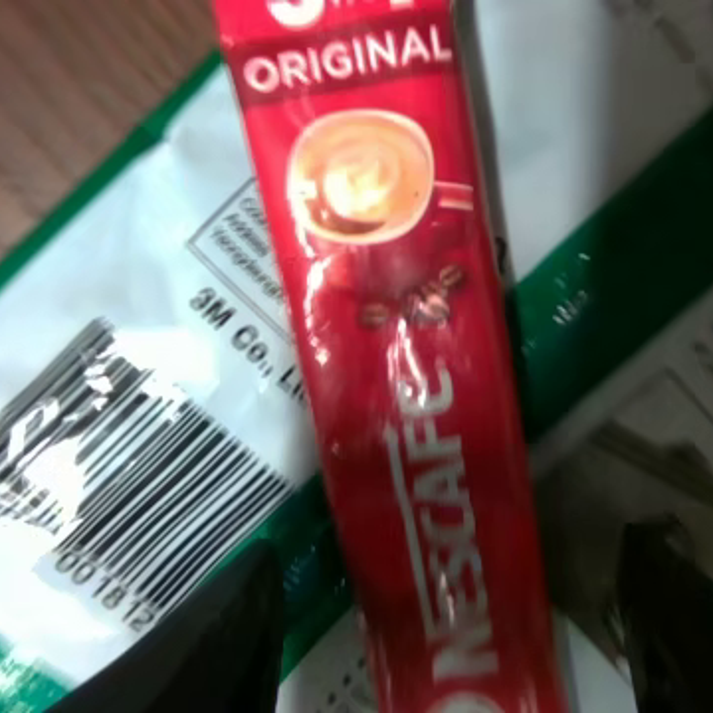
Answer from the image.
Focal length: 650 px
<question>Trimming the picture from its left side, which would disappear sooner: the barcode or the red packet at (343,62)?</question>
<answer>the barcode</answer>
<question>With x counting up from the image's left edge, would assigning the red packet at (343,62)'s x to the barcode by mistake give an x that is too large or too small?</question>
<answer>too large</answer>
